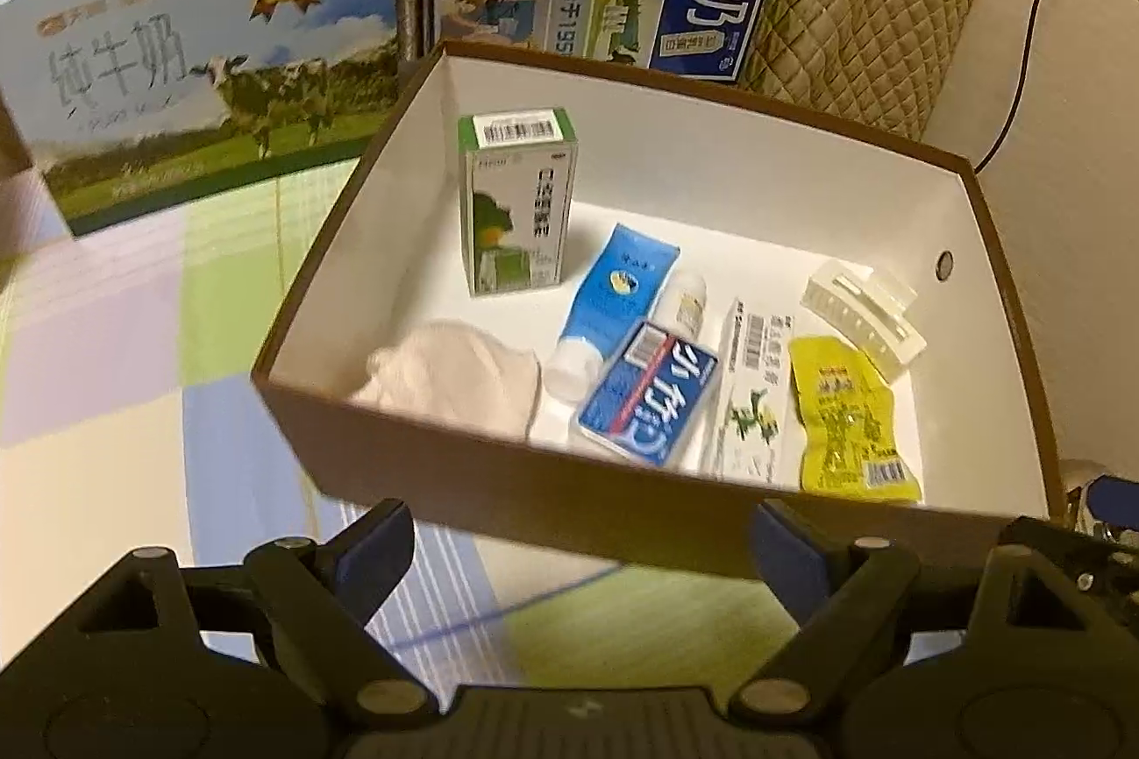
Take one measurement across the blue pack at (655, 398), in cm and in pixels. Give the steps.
Actual span ≈ 5.2 cm
Edges: (603, 372), (695, 418)
Apparent span = sqrt((695 - 603)^2 + (418 - 372)^2) = 103 px
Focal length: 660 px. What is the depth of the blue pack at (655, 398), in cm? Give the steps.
Depth = focal length * actual span / apparent span = 660 * 5.2 / 103 = 33.3 cm
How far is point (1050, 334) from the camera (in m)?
0.732
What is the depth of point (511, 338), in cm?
37.9
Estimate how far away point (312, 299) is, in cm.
25.6
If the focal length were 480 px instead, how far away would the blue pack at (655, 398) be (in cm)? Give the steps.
Depth = focal length * actual span / apparent span = 480 * 5.2 / 103 = 24.2 cm
